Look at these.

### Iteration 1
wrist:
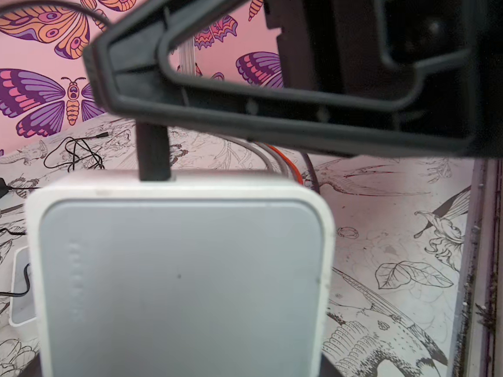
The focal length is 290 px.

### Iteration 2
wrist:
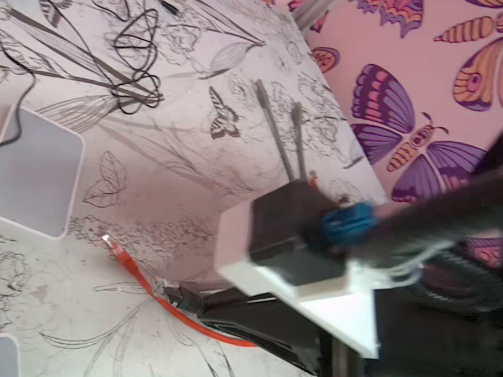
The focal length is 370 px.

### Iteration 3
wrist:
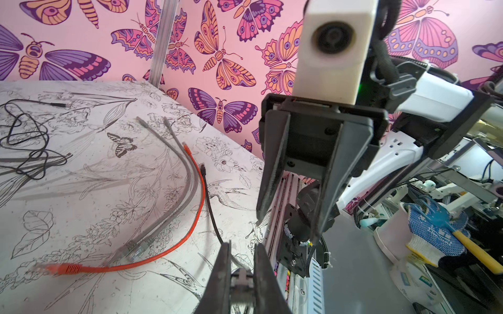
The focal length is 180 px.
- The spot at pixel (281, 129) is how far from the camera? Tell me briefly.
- Estimated at 140 mm.
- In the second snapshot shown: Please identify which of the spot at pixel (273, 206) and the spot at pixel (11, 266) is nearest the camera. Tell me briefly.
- The spot at pixel (273, 206) is the nearer one.
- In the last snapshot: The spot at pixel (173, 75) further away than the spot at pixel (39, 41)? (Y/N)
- Y
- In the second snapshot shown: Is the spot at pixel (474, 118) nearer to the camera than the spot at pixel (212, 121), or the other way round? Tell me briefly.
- Pretty sure it's the spot at pixel (212, 121).
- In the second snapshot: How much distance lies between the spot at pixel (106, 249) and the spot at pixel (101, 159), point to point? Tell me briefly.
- Roughly 89 mm in a straight line.
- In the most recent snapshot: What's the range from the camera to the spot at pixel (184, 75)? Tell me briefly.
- 776 mm.
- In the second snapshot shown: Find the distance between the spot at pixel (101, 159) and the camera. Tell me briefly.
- The camera is 341 mm from the spot at pixel (101, 159).
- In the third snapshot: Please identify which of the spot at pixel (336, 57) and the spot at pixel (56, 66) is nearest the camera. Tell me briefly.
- The spot at pixel (336, 57), I think.
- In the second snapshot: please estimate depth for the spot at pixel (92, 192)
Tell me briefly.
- Its depth is about 317 mm.
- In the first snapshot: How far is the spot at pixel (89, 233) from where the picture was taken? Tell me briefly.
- Its depth is about 58 mm.
